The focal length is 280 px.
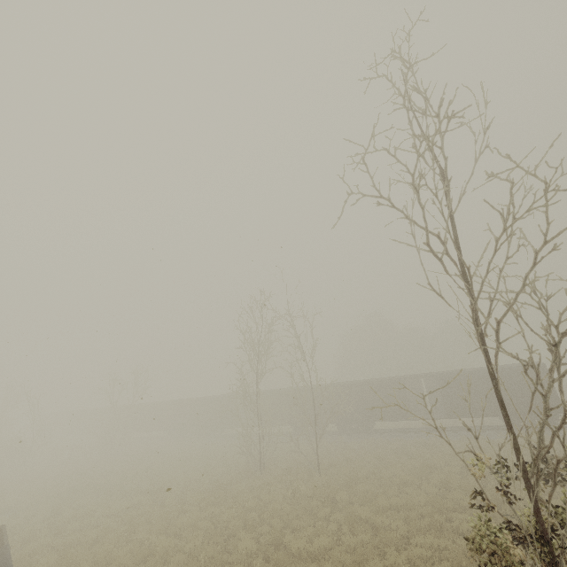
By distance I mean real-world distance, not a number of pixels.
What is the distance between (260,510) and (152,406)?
33719mm

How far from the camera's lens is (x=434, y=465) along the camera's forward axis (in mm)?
16516

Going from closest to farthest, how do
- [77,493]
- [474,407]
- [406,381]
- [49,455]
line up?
[77,493]
[474,407]
[406,381]
[49,455]

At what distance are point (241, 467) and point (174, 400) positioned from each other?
2185 centimetres

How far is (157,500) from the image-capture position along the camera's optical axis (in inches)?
633

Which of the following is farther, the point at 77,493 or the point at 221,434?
the point at 221,434

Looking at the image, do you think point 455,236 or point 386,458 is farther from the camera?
point 386,458

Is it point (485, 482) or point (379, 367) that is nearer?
point (485, 482)

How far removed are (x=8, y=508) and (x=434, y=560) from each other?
24.5 m

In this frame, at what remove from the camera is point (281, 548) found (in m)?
10.0

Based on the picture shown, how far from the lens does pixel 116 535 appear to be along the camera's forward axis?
11461 millimetres

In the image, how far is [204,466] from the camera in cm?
2202

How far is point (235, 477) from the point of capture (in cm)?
1784

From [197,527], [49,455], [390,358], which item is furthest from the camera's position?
[390,358]

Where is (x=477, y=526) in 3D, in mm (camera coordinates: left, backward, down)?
(-2969, -4348, 3729)

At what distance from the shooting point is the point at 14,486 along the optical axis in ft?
72.9

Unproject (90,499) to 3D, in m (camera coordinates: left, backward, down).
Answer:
(11.86, -17.45, 13.28)

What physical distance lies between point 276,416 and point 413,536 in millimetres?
23993

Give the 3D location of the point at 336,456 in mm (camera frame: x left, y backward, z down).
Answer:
(-4001, -21516, 13145)
